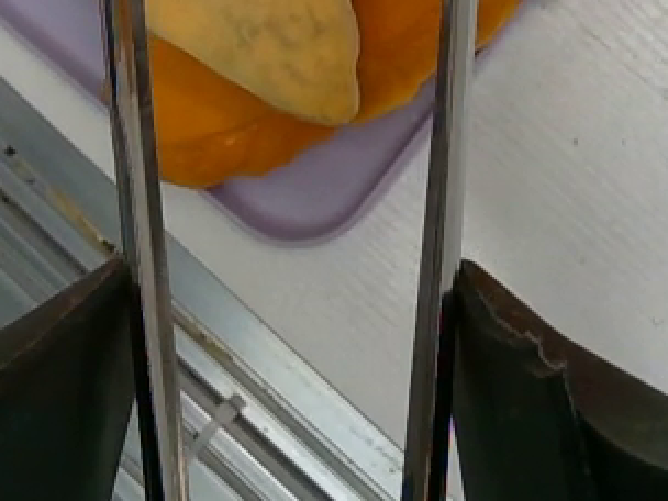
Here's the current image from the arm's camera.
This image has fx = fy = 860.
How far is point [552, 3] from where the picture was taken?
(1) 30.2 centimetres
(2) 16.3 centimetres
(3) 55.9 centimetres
(1)
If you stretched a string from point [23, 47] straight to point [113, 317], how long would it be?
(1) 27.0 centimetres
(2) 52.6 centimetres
(1)
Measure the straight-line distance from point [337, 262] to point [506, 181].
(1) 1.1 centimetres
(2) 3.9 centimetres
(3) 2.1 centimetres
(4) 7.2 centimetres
(4)
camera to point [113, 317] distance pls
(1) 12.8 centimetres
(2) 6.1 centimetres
(1)
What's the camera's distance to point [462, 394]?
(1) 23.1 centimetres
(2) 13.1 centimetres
(2)
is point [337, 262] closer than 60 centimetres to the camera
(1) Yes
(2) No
(1)
